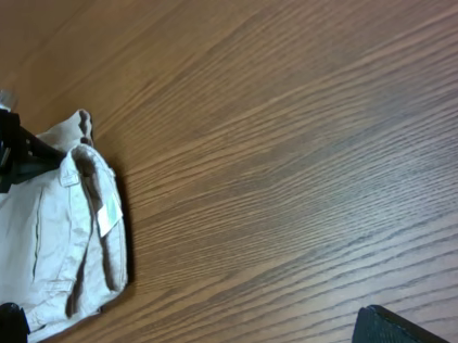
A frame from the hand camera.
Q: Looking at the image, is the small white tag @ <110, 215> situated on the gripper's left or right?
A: left
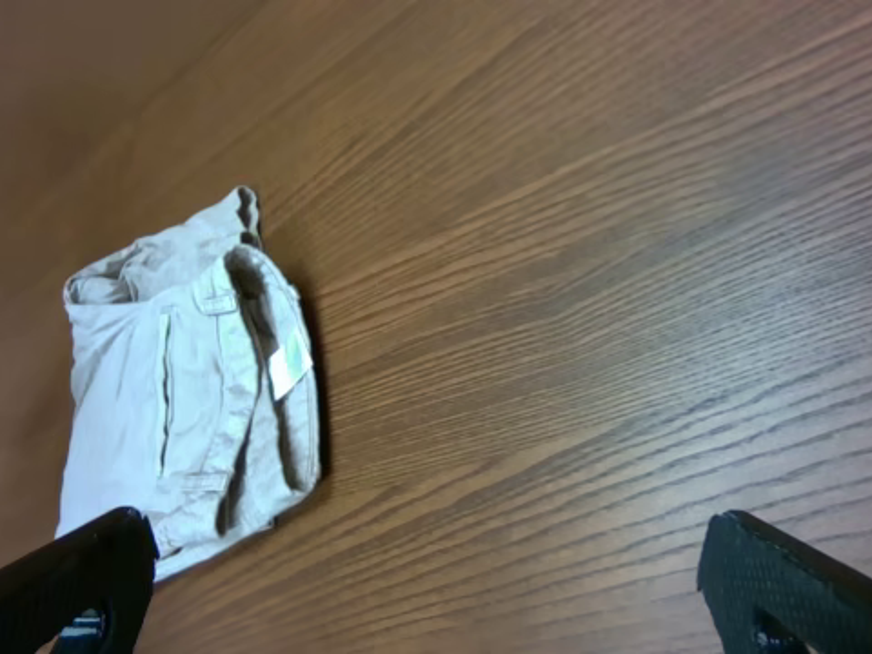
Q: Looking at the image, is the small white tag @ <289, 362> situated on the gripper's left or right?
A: left
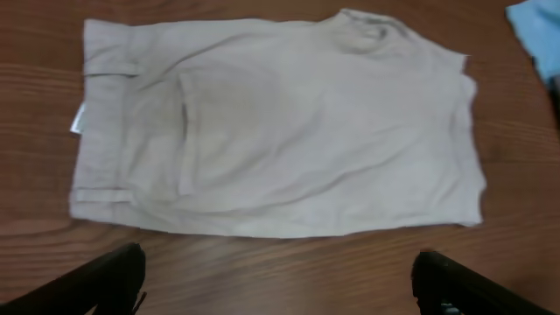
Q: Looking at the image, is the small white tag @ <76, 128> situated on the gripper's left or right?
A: left
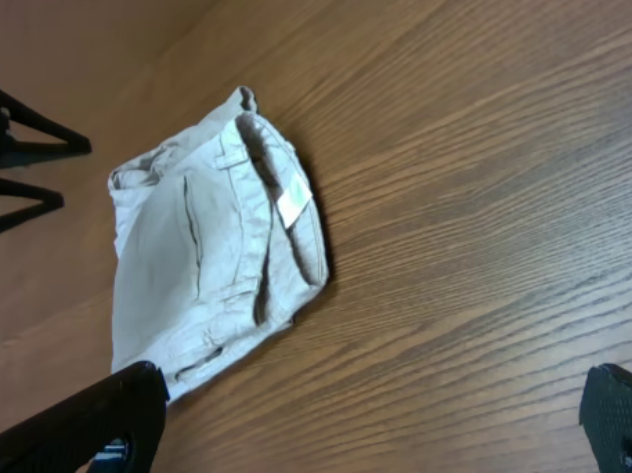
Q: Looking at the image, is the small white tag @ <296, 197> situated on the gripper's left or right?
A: left
